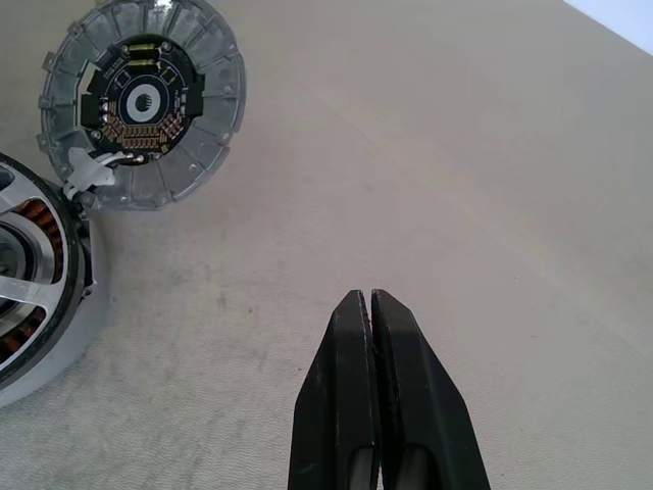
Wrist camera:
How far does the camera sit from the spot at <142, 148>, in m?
0.161 m
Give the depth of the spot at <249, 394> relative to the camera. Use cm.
17.6 cm
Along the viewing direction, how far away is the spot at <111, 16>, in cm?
16.2 cm
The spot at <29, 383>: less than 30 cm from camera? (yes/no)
Yes
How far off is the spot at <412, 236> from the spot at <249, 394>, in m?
0.135 m
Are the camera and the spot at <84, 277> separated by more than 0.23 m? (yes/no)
No
